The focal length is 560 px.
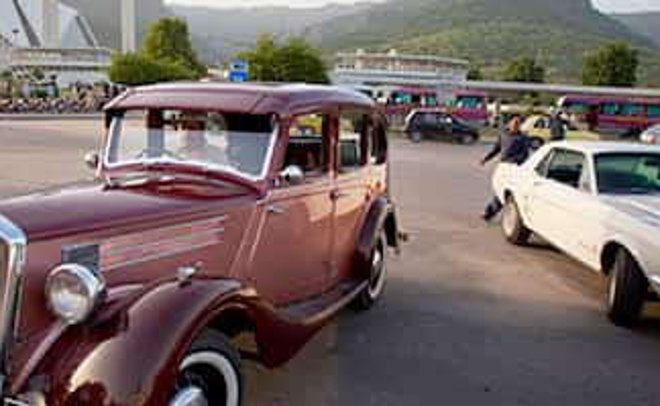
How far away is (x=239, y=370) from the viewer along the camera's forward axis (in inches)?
109

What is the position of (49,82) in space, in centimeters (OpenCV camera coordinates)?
(-3481, -1491, 6715)

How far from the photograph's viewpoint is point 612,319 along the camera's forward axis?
16.4 ft

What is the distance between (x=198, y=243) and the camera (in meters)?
3.11

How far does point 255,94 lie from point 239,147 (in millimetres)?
380

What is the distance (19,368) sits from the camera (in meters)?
2.32

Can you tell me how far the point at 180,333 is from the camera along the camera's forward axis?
7.78 feet

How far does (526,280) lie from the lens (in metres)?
6.14

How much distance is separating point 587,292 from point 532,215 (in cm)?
132

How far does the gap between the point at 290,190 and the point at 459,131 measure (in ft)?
82.3

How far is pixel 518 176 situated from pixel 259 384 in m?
4.97

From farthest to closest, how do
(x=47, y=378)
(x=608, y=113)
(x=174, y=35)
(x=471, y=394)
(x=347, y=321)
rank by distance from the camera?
(x=174, y=35)
(x=608, y=113)
(x=347, y=321)
(x=471, y=394)
(x=47, y=378)

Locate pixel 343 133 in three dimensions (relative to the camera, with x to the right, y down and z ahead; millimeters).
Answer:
(93, -566, 4589)

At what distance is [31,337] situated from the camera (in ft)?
7.83

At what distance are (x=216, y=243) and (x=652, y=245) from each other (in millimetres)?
3336

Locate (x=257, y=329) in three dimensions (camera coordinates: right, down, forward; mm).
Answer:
(-392, 666, 2986)

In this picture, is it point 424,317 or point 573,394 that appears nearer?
point 573,394

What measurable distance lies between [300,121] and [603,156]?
3490 mm

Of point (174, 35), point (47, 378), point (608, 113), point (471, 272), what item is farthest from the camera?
point (174, 35)

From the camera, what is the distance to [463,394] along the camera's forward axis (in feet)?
11.9

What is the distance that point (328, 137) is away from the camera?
14.0 ft

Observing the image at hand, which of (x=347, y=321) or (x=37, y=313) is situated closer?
(x=37, y=313)
